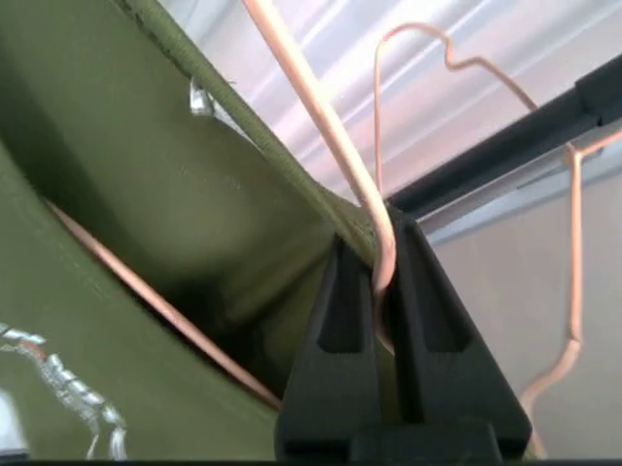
Is the distance from the camera to the spot at (467, 262) smaller than the distance from the camera to the spot at (590, 399)? Write 1 for yes and 0 for no.
Answer:
0
Give the 3D distance separating the spot at (590, 399) and the spot at (478, 240). Tell me briefly.
Answer:
Close to 529 mm.
Estimate the real-world distance between the spot at (467, 100) and the spot at (394, 100). Tell me briefly.
Answer:
Estimated: 198 mm.
Estimate depth: the spot at (301, 131). Tell me briefly.
Answer:
1123 mm.
How far is the spot at (478, 240) from me, looking through this camera? Tell me briefly.
Answer:
Somewhere near 1308 mm.
Is the spot at (478, 18) in excess of 400 mm from the lens? Write 1 for yes and 0 for no.
Answer:
1
What's the distance to the spot at (467, 100) from the camera position? Answer in a sentence.
Answer:
It's roughly 1081 mm from the lens.
The spot at (394, 100) is how far from the camera? Tell me briefly.
Answer:
Depth: 1067 mm.
